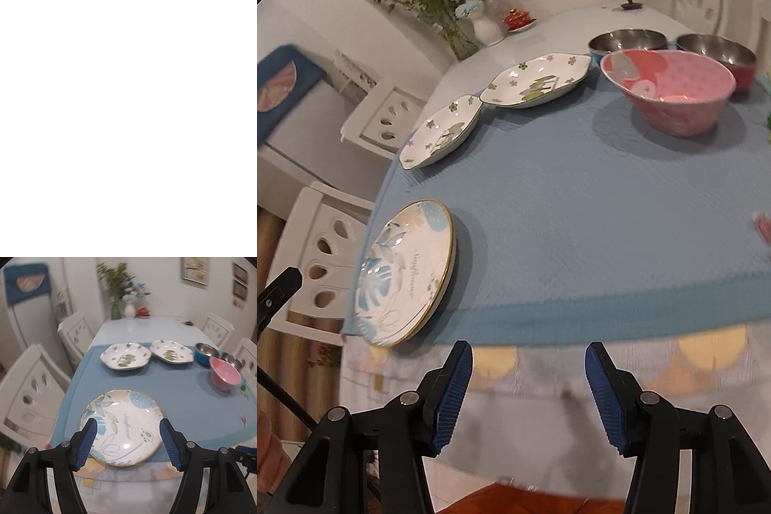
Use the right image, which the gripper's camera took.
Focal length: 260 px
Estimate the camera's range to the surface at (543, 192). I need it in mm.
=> 241
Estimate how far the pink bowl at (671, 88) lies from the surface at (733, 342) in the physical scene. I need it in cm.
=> 25.9
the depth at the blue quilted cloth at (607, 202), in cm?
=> 20.2
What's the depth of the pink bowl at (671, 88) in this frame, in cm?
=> 20.1
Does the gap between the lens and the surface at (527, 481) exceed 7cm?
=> Yes.
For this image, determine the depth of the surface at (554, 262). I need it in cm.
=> 20.3
